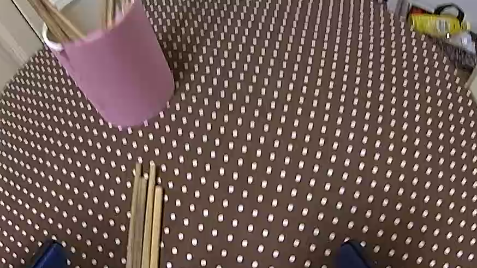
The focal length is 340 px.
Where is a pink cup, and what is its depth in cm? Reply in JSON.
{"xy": [120, 67], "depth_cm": 24.1}
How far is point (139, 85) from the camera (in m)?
0.266
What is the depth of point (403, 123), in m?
0.250
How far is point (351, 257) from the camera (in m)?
0.098
